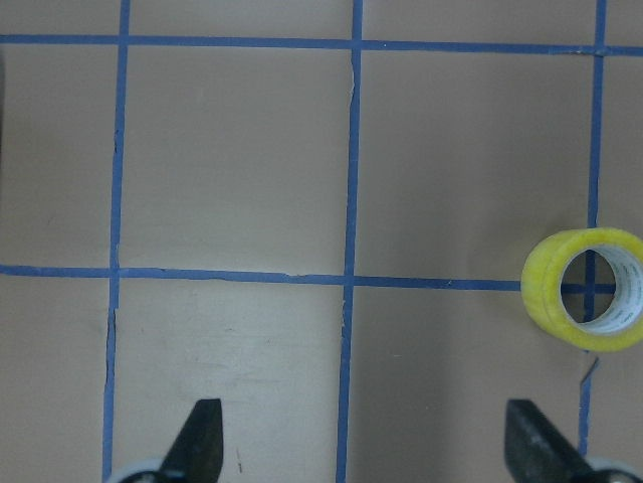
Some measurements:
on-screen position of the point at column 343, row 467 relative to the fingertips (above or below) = below
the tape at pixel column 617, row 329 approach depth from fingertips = 26 centimeters
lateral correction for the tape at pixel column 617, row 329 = right
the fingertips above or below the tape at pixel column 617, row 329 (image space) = below
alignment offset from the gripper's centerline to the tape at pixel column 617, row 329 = right: 25 centimeters and down: 5 centimeters
